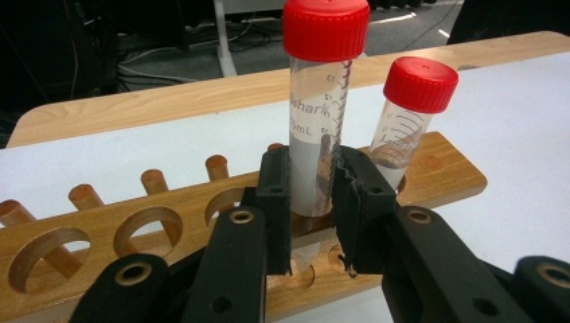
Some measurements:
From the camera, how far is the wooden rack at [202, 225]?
10.4 centimetres
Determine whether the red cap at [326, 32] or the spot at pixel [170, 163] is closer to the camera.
the red cap at [326, 32]
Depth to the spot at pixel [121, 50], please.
168.5 centimetres
